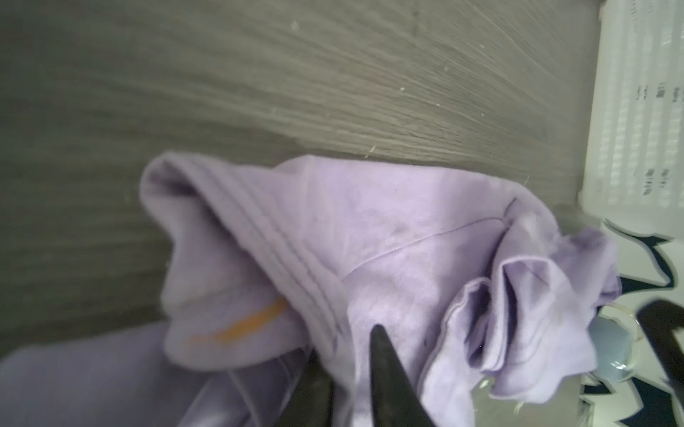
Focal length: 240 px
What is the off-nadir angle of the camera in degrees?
32°.
